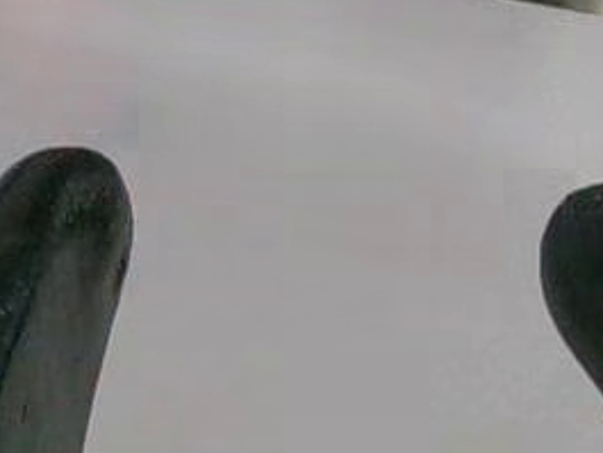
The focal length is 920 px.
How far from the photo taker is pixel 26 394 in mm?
70

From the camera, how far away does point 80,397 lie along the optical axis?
0.298 feet

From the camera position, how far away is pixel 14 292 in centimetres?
7.1

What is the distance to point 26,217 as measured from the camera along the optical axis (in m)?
0.082

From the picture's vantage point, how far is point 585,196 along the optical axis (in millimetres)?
100

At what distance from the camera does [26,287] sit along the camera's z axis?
72 millimetres

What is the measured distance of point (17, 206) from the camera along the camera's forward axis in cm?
8.4

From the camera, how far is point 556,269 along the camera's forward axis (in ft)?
0.354

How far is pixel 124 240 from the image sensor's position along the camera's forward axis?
10.5 centimetres
